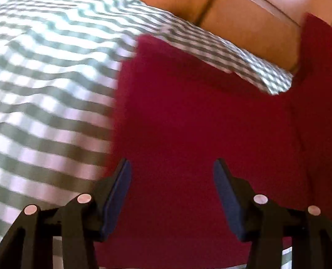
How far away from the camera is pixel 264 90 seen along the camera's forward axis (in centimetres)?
34.4

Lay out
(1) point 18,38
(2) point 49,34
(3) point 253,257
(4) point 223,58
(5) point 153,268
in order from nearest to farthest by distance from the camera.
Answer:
(3) point 253,257
(5) point 153,268
(1) point 18,38
(2) point 49,34
(4) point 223,58

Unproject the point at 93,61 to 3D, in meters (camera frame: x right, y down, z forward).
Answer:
(-0.094, -0.091, 0.217)

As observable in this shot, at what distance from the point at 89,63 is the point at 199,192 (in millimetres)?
195

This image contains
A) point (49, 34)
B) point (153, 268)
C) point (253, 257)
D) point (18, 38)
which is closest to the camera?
point (253, 257)

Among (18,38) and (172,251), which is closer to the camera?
(172,251)

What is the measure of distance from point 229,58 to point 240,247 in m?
0.339

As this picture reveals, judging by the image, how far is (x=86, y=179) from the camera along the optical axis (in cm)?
15.6

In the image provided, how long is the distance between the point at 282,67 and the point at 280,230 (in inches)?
26.36

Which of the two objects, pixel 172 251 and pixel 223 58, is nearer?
pixel 172 251

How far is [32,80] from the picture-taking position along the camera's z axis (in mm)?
181

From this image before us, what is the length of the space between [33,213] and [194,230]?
0.129 metres

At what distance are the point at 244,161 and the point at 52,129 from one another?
0.210 metres

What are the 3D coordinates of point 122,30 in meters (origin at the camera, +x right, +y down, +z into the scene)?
(-0.073, -0.168, 0.272)

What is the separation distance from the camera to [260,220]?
0.067 m

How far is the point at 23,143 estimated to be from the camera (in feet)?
0.468

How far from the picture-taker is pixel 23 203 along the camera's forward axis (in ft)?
0.384

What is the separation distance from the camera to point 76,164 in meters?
0.159

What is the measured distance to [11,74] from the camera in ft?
0.558

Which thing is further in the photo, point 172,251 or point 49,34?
point 49,34

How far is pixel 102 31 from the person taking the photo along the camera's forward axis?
0.253 metres

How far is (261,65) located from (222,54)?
0.141m

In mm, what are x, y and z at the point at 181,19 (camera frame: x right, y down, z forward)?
(37, -281, 402)
